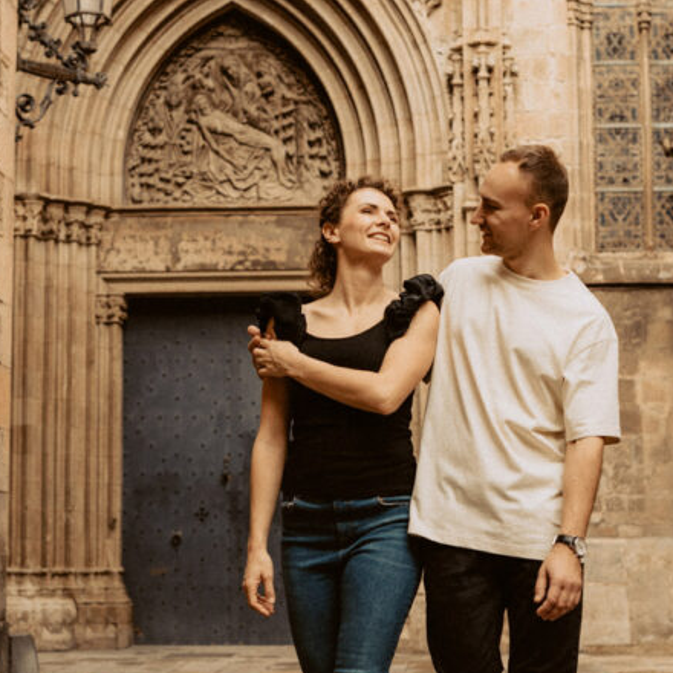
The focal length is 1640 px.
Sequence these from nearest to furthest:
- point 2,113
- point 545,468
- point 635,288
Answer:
point 545,468 < point 2,113 < point 635,288

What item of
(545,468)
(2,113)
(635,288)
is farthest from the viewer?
(635,288)

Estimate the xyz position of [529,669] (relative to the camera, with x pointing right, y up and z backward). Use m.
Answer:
(0.41, -0.70, -3.44)

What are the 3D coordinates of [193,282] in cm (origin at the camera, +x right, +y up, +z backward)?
(-129, 49, -1476)

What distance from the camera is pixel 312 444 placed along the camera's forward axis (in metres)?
3.66

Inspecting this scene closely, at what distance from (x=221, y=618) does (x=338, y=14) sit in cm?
552

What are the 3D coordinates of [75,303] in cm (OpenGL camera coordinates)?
(-230, 29, -1441)

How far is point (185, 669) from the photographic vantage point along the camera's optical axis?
11976mm

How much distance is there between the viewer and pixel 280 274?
48.4ft

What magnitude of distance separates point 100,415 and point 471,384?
36.6 ft

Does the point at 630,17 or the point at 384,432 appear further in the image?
the point at 630,17

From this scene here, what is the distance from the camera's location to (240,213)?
1496cm

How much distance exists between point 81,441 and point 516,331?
11.1 meters

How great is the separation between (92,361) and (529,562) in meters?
11.3

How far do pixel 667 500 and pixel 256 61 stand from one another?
18.1 feet

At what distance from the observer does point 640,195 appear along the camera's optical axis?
14505 millimetres

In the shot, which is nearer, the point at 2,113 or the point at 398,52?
the point at 2,113

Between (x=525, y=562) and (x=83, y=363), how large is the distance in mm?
11206

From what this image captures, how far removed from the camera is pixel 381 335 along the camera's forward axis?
12.1ft

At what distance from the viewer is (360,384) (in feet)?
11.7

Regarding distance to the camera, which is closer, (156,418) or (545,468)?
(545,468)

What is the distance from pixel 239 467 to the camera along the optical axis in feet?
48.5

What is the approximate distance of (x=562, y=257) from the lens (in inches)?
553
